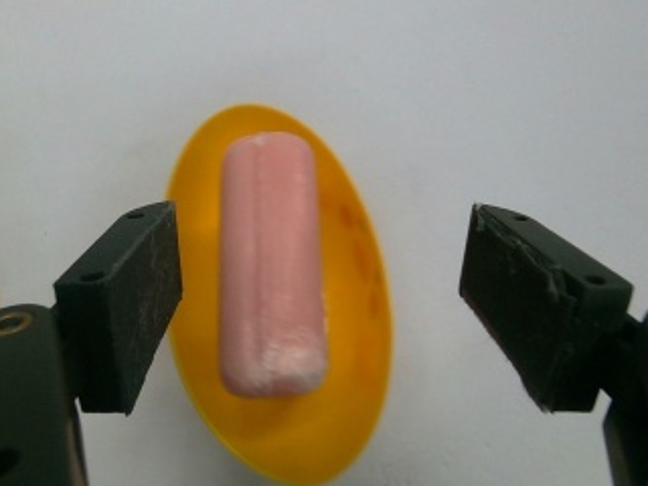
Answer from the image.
Not the pixel distance, the real one: how far is the surface at [416, 401] from the surface at [420, 165]? (Unit: meters) Format: JSON
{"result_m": 0.115}
Not the pixel distance, the real one: how far is the surface at [264, 428] from the surface at [478, 379]? (Unit: meters) Format: JSON
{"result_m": 0.103}
Not the pixel distance, the real one: how far is the surface at [116, 385] from the surface at [132, 96]? (Unit: meters) Format: JSON
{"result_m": 0.183}
